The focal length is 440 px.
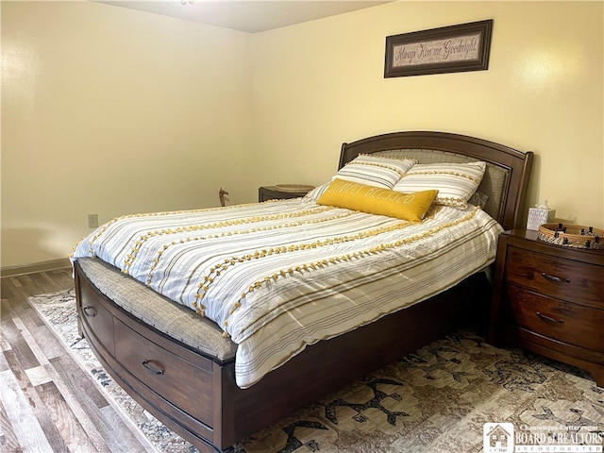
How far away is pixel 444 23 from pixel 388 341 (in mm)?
2301

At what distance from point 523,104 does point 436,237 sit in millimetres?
1160

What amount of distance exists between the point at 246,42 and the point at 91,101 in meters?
1.74

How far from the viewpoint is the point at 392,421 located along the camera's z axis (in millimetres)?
1894

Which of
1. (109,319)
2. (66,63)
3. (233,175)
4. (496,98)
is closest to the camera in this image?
(109,319)

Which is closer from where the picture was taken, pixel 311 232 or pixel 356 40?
pixel 311 232

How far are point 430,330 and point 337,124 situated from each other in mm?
2199

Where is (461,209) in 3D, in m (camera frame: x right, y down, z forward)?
(1.01, -0.11, 2.79)

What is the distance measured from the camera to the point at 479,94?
9.90 ft

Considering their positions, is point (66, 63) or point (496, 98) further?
point (66, 63)

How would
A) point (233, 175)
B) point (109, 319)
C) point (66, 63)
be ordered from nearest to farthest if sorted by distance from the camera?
point (109, 319) → point (66, 63) → point (233, 175)

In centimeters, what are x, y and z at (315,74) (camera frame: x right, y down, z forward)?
(13, -141, 410)

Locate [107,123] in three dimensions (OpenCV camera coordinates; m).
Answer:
(-1.70, -0.90, 3.85)

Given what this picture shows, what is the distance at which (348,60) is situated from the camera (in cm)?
380

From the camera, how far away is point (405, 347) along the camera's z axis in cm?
228

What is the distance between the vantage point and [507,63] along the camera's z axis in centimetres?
286

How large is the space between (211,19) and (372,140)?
1.92 m

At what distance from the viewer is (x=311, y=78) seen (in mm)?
4148

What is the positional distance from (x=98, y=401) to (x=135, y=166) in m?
2.55

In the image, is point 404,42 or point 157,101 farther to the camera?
point 157,101

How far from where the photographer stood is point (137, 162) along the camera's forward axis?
409 centimetres

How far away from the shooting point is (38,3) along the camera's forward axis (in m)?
3.37

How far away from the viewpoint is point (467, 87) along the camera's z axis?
3074 millimetres
